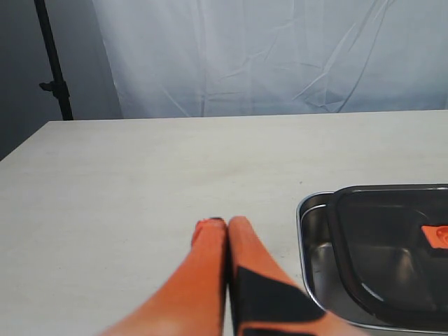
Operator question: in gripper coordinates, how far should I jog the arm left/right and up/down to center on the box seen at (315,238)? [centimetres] right by 9.5; down by 14.0
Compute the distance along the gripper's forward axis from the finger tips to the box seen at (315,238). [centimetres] 20.8
